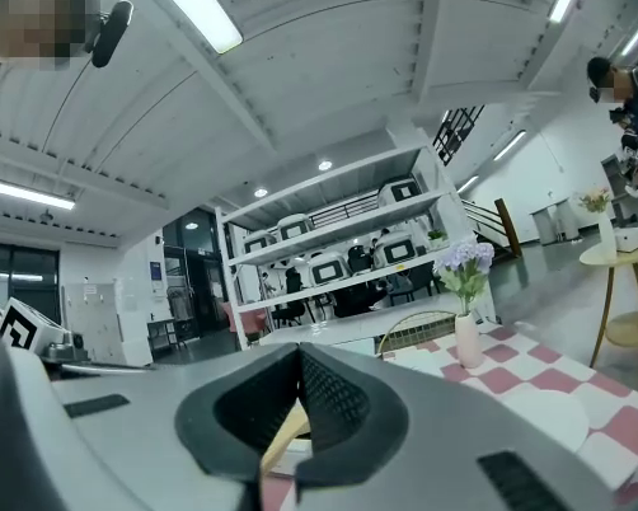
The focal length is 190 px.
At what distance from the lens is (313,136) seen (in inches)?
82.54

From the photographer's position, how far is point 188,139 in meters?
1.63

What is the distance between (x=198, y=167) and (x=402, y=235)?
8.307ft

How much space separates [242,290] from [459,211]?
6.07 meters

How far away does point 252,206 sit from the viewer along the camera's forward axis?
5.228 ft

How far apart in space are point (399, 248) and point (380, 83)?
6.101 feet

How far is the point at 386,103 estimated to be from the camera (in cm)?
187.9

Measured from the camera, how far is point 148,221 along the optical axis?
2.65 meters

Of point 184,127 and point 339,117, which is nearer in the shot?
point 184,127

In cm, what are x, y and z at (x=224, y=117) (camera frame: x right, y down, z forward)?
(-95.4, -143.0, 157.3)

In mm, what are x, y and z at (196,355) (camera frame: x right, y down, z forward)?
(-2413, 2027, 3151)

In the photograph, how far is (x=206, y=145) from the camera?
183.0 centimetres

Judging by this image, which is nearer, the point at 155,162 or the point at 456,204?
the point at 456,204

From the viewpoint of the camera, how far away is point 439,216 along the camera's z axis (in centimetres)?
162.2

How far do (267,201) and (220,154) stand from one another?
48.40 inches

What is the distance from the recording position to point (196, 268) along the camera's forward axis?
16.557ft

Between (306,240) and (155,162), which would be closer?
(306,240)
